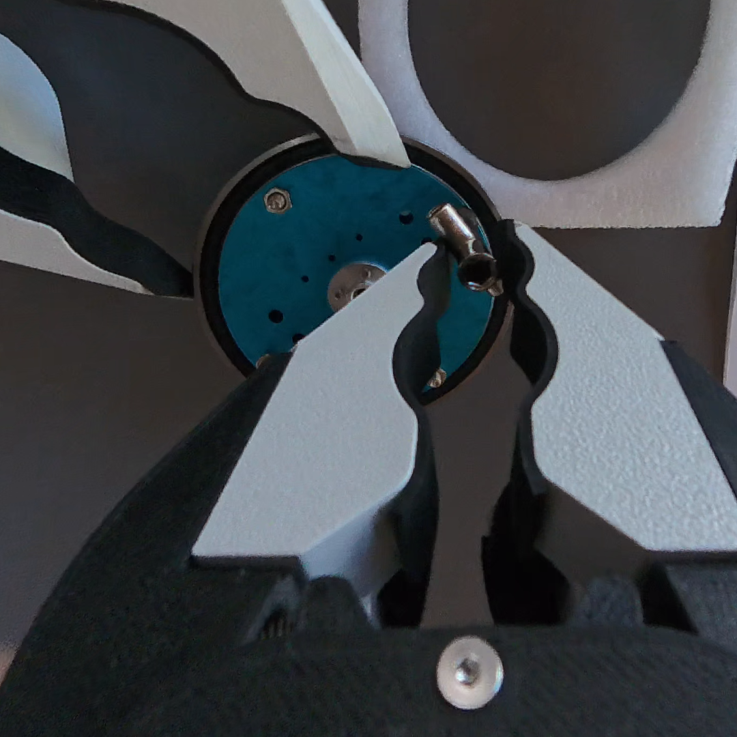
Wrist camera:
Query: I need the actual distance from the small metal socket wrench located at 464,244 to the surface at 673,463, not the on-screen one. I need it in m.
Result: 0.070 metres.
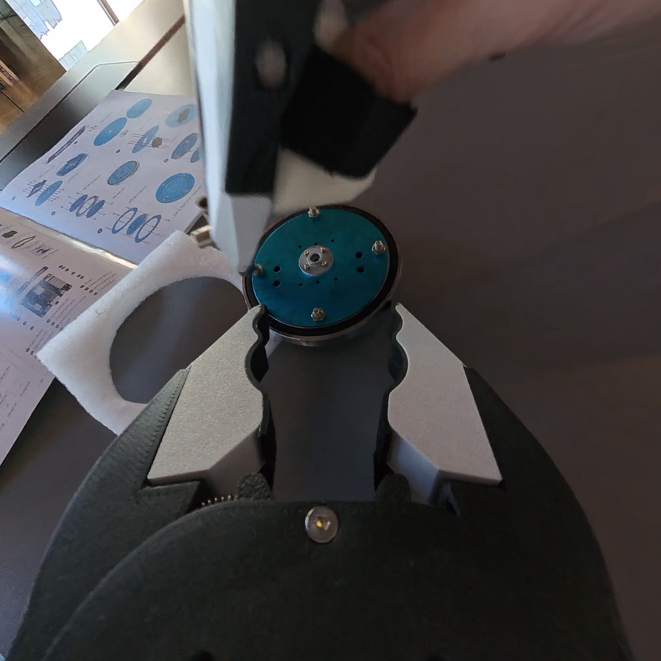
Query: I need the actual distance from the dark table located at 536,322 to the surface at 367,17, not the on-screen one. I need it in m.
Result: 0.148 metres.
